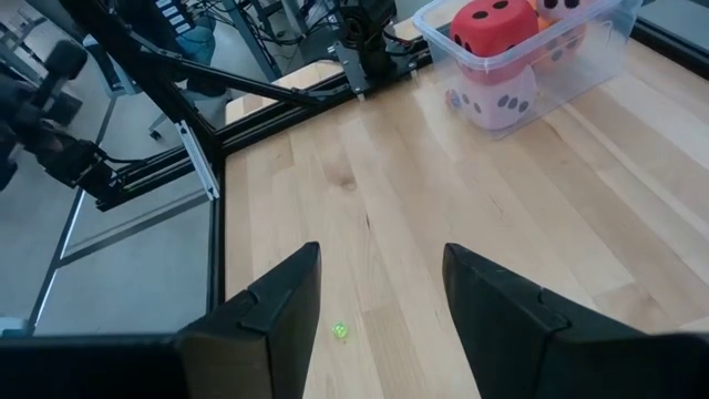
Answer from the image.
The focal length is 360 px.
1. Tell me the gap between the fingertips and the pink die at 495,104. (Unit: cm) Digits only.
43.8
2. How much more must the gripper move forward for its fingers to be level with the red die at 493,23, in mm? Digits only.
360
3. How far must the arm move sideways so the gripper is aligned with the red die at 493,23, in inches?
right 6.0
